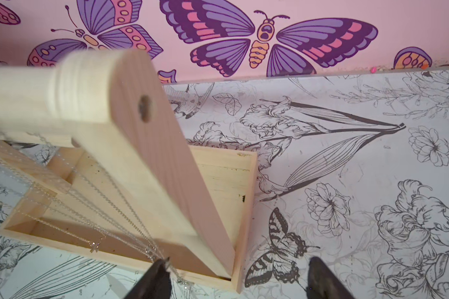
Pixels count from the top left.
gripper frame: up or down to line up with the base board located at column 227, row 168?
down
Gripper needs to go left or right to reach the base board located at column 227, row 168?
left
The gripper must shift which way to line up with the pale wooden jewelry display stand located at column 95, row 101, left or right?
left
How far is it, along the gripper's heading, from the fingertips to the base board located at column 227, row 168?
21.6 centimetres
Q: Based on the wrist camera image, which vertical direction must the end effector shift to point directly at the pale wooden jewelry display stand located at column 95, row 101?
up
